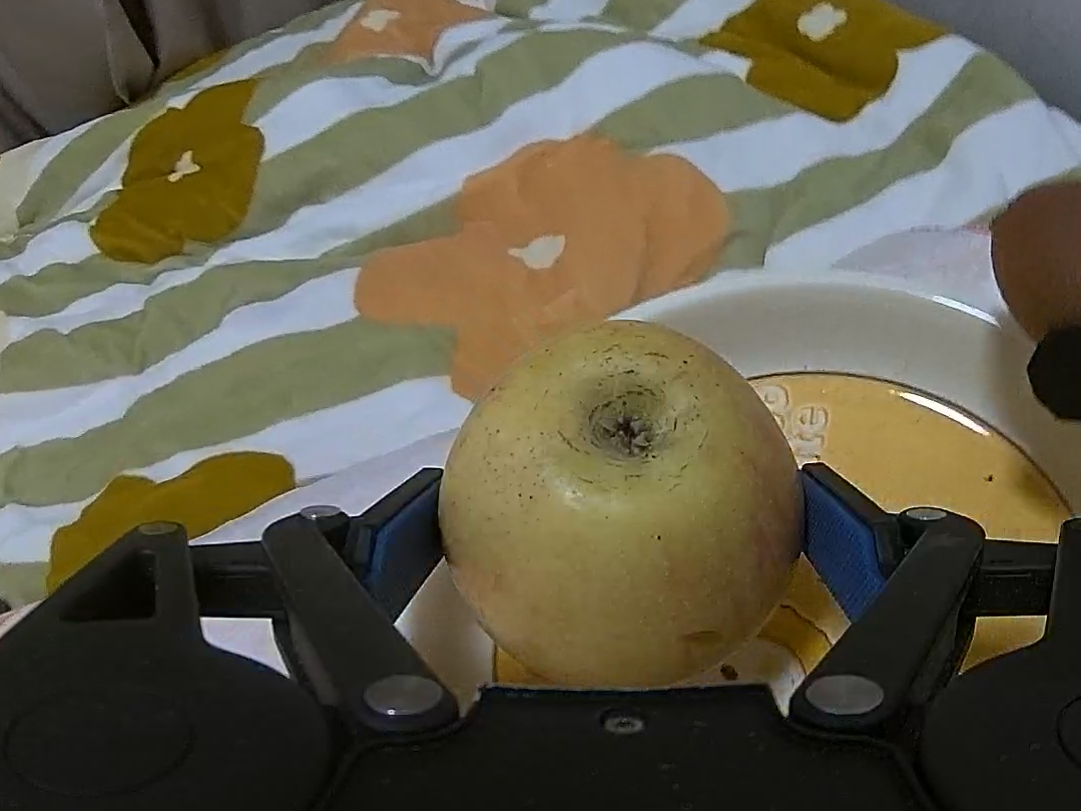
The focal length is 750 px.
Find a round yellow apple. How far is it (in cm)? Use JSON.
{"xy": [622, 502], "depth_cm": 11.1}
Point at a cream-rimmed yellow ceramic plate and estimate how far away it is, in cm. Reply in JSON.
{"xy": [848, 322], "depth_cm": 21.4}
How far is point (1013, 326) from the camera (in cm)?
19.0
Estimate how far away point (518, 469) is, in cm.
11.7
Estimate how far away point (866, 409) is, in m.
0.211
